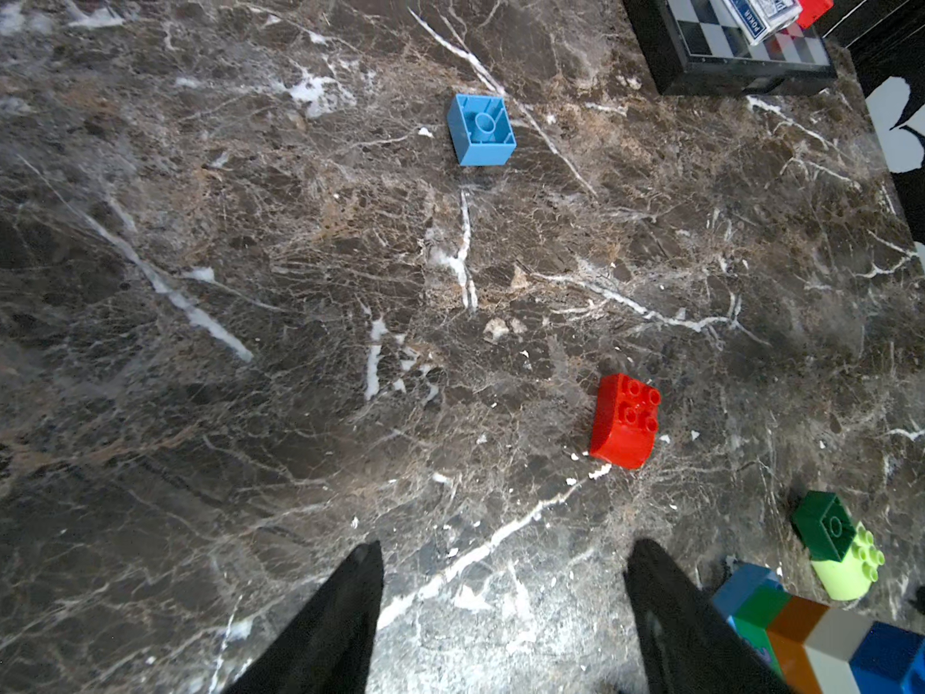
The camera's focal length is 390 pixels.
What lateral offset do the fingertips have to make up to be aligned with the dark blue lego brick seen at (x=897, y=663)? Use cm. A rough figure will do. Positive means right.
+17

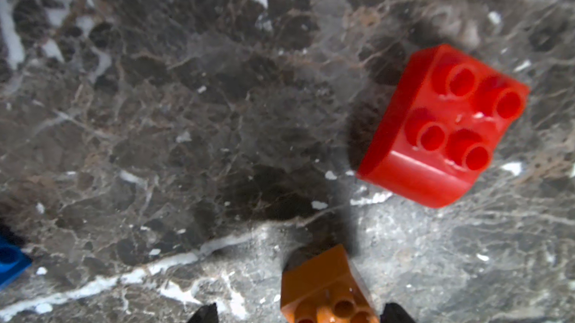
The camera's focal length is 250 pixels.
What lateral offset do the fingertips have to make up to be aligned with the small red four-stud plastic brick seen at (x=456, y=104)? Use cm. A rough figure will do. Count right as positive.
+5

